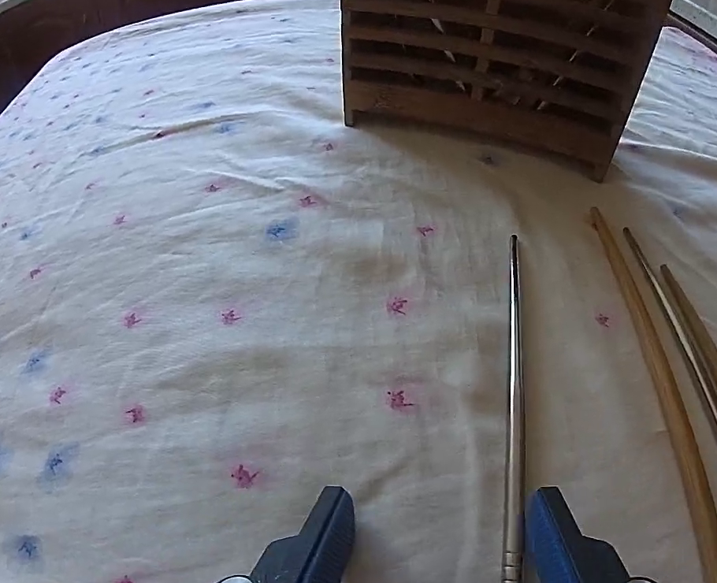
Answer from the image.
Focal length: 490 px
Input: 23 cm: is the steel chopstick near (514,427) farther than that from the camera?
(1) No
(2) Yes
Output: (1)
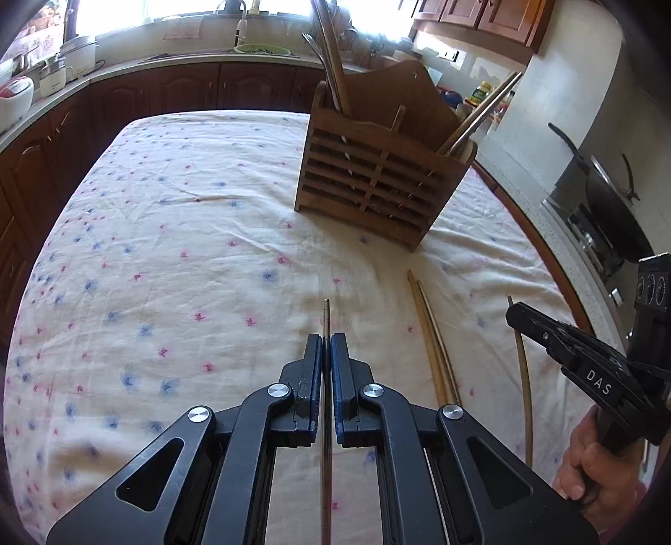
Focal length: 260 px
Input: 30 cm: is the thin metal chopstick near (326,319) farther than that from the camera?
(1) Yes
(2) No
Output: (2)
